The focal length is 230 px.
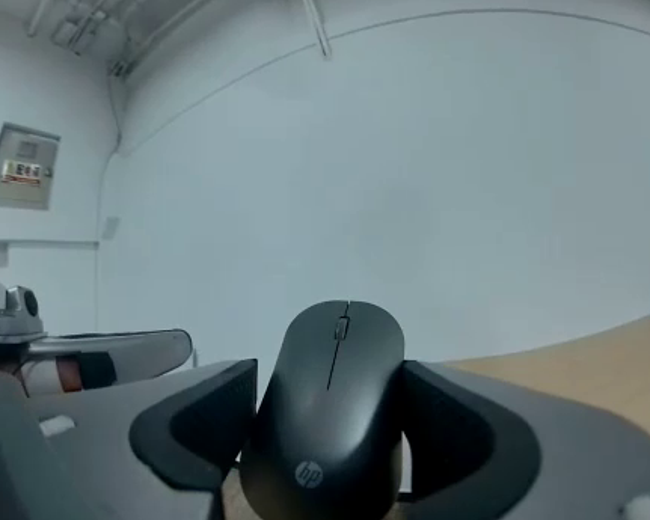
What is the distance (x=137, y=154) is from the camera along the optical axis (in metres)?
1.188

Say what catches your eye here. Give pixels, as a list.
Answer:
- black computer mouse [328,418]

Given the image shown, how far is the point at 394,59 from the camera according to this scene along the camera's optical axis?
0.691m

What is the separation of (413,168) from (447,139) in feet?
0.509

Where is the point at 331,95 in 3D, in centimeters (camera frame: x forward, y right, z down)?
(77.4, 2.1, -64.3)

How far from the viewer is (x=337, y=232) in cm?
77.1

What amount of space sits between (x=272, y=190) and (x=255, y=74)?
24.94 inches

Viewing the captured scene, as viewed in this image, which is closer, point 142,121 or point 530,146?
point 530,146

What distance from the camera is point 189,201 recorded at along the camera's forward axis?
1.001m

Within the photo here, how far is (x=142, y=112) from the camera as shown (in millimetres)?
1205

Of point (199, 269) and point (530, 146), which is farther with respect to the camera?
point (199, 269)

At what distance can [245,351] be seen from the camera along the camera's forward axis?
903 mm

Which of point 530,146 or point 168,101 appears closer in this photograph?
point 530,146

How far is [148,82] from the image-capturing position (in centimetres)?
121.4

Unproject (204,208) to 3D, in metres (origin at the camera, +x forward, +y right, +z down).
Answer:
(0.966, -0.554, -0.232)

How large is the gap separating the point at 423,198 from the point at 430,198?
2.4cm

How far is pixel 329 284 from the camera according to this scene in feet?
2.562

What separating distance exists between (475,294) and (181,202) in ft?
4.286
